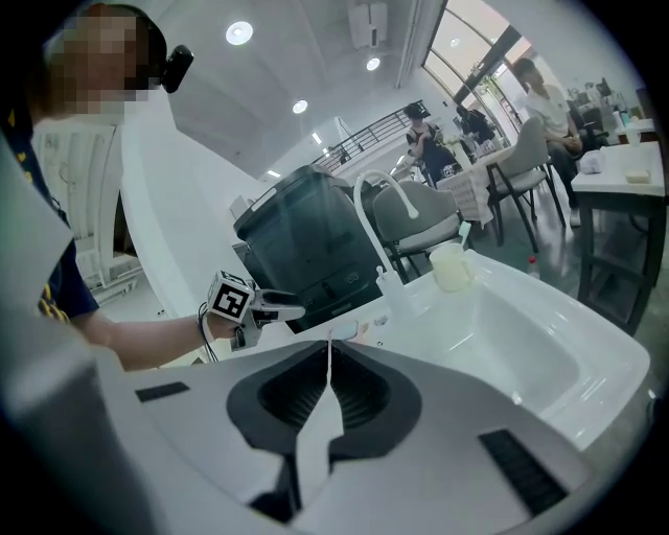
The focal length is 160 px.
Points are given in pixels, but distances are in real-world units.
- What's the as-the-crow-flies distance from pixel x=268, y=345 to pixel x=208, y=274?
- ~31.3 cm.
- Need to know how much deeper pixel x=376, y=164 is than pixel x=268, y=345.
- ~440.8 cm.
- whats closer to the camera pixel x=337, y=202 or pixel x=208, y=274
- Pixel x=208, y=274.
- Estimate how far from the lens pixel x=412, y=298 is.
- ~38.8 cm.
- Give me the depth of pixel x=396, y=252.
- ~101.5 cm.
